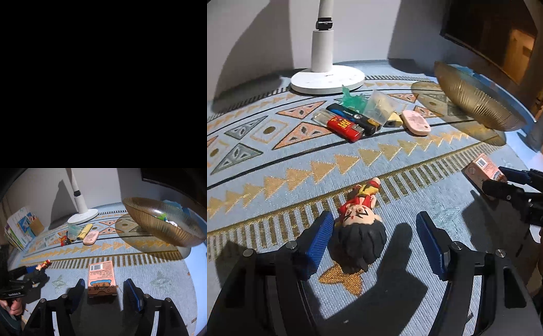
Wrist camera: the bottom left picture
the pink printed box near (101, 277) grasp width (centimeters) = 3.9
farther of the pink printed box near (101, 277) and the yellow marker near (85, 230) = yellow marker
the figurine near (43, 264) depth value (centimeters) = 17.2
